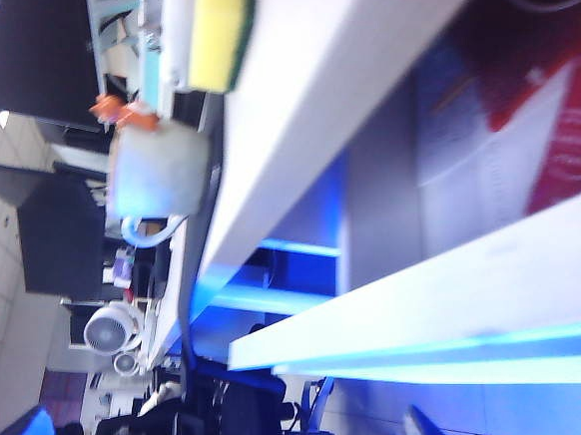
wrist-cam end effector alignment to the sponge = left by 2.0 cm and up by 4.9 cm
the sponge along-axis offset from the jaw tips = 21.2 cm
